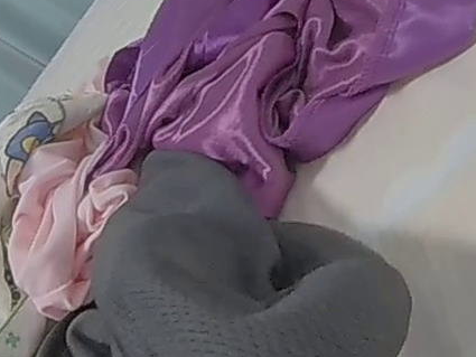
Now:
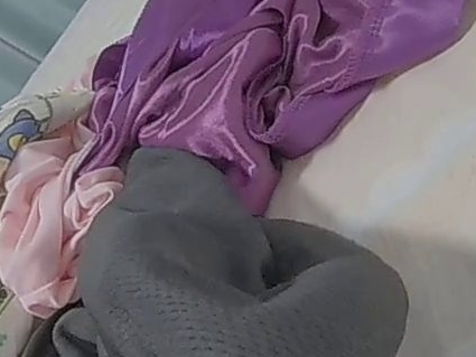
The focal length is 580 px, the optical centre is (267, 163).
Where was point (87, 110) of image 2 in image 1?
[100, 112]
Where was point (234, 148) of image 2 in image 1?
[249, 151]
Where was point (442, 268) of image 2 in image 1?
[457, 271]
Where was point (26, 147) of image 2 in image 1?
[39, 149]
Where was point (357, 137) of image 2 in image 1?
[371, 140]
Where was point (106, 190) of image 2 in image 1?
[121, 193]
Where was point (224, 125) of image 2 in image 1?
[239, 129]
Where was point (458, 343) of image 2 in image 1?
[474, 345]
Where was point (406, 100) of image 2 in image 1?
[419, 104]
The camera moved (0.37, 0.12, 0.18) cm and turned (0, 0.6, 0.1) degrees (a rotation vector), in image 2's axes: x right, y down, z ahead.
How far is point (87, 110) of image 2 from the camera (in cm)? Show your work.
Match in image 1: (100, 112)
Lens distortion: small
Corrected for the turn = (100, 112) rotated by (0, -0.6, -0.1) degrees = (93, 112)
Parallax in x = 93 − 87 = 6 px, too small to triangulate
Depth ≈ 35.1 cm
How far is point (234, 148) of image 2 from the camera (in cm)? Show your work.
Match in image 1: (249, 151)
Lens distortion: small
Corrected for the turn = (249, 151) rotated by (0, -0.6, -0.1) degrees = (243, 151)
Parallax in x = 243 − 234 = 9 px, too small to triangulate
Depth ≈ 24.9 cm
